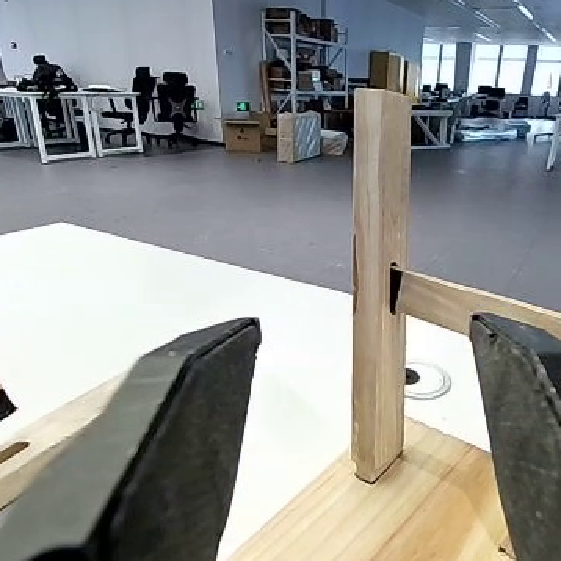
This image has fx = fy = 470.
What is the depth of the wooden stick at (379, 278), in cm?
26.0
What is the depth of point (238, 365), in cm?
8.9
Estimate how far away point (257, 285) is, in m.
0.616
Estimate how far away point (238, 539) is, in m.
0.276
